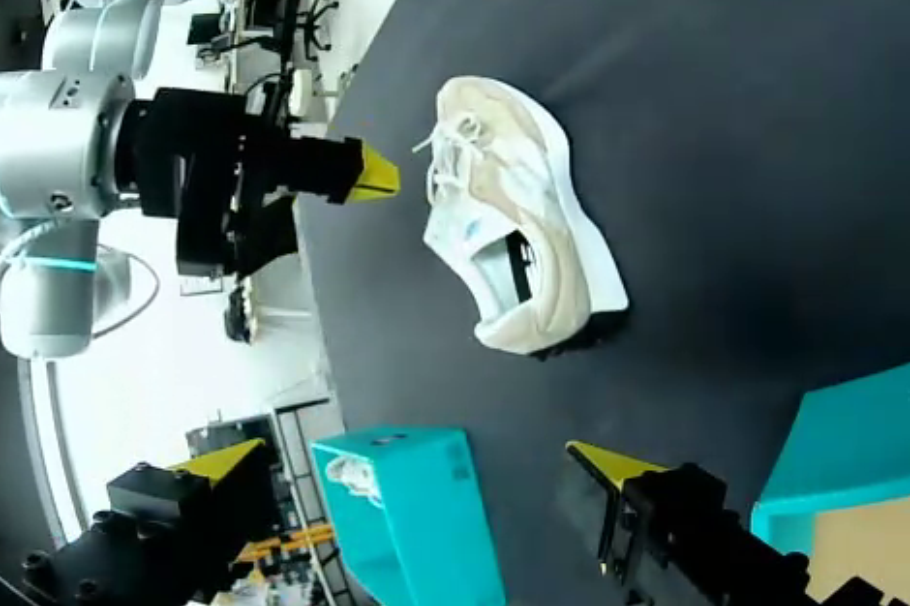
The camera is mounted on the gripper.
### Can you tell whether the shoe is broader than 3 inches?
yes

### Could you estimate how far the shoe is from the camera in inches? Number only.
11.3

